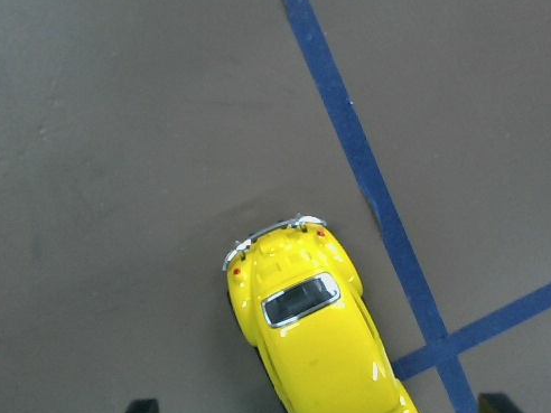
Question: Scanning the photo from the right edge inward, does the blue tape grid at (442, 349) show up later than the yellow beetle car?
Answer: No

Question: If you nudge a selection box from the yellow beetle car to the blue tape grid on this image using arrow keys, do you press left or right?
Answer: Right

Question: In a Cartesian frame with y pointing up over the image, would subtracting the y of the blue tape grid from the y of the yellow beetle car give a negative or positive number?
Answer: Positive

